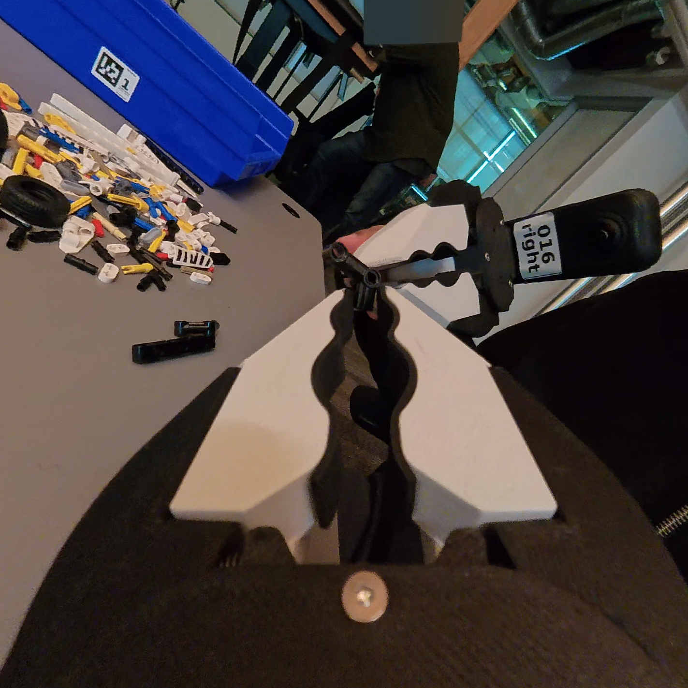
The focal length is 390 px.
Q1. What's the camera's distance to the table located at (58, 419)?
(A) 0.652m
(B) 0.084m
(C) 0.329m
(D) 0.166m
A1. D

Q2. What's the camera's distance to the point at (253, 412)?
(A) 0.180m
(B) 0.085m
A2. B

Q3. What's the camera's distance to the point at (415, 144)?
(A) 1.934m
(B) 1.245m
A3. A

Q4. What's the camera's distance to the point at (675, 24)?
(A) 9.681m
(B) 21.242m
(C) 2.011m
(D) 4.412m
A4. C

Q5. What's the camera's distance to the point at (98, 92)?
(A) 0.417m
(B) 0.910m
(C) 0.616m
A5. A

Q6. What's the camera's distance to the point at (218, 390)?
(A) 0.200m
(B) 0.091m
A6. B

